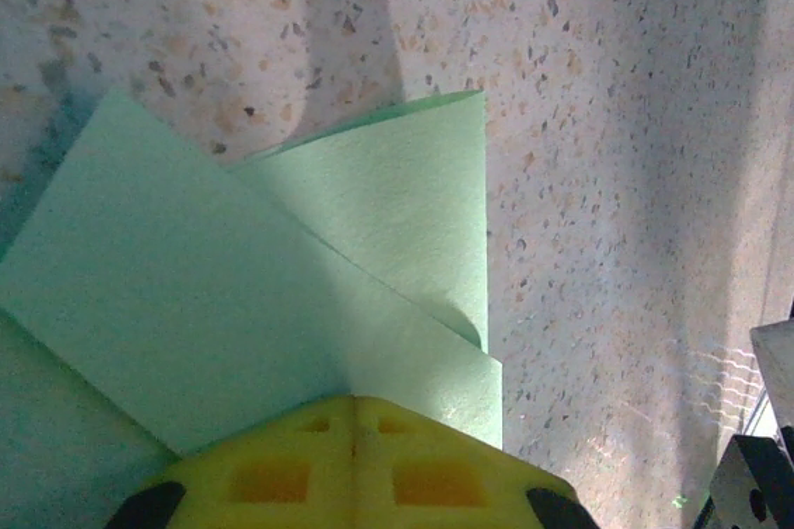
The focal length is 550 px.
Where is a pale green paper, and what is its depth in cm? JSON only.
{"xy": [191, 299], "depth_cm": 6.7}
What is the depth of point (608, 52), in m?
0.138
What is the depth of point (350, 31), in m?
0.079
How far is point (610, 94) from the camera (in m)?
0.144
